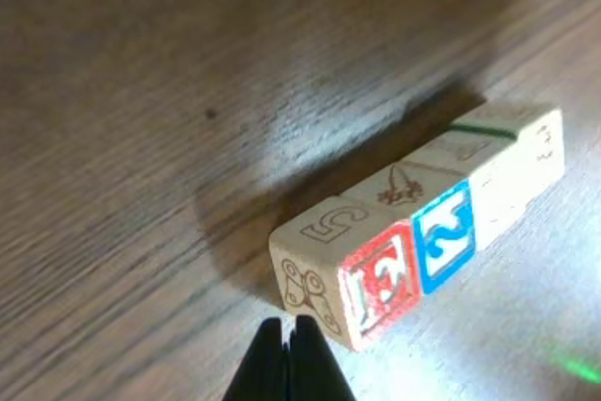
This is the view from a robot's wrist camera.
* **the block at [344, 255] width:** 44 millimetres
* **the block at [344, 255] distance from viewpoint:** 140 millimetres
